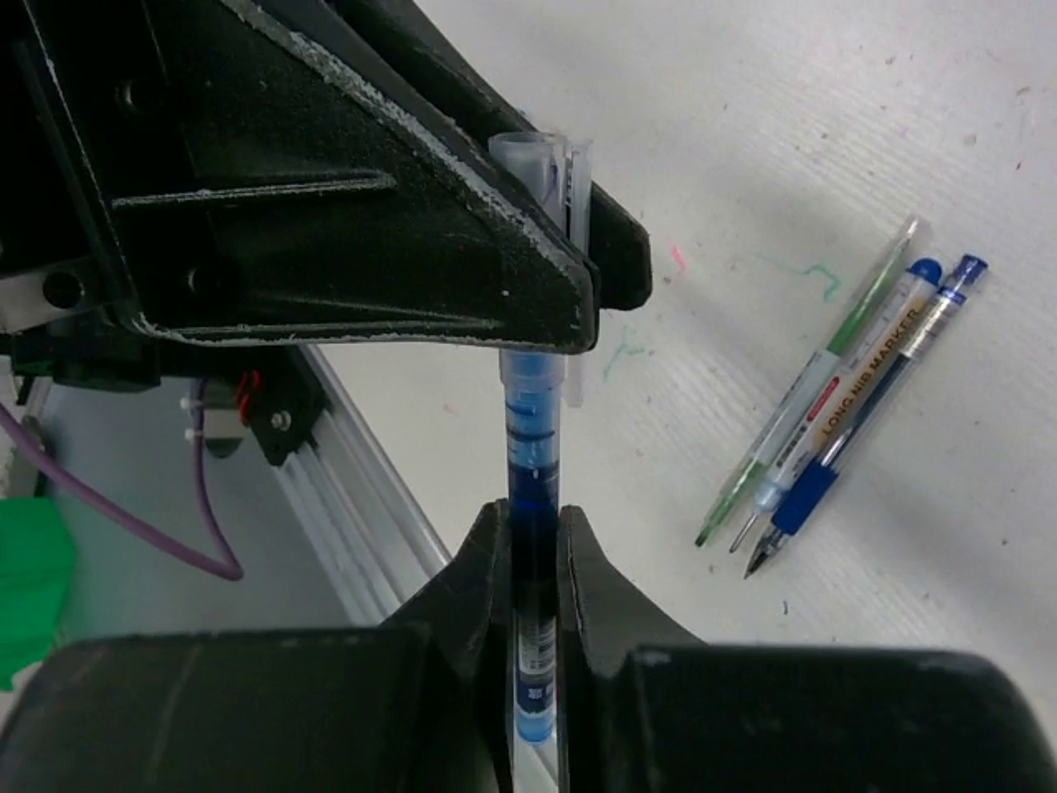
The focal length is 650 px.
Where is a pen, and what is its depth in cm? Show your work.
Position in the image: (823, 470)
Endpoints: (746, 576), (978, 259)
Span in pixels = √((978 - 746)² + (576 - 259)²) = 393 px
True span ≈ 13.7 cm
Distance from the camera = focal length × true span / span in pixels = 650 × 13.7 / 393 = 22.7 cm
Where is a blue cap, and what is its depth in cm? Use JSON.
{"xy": [927, 268], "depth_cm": 21.4}
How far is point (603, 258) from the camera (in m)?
0.099
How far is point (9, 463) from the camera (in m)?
0.721
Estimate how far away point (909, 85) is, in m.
0.224
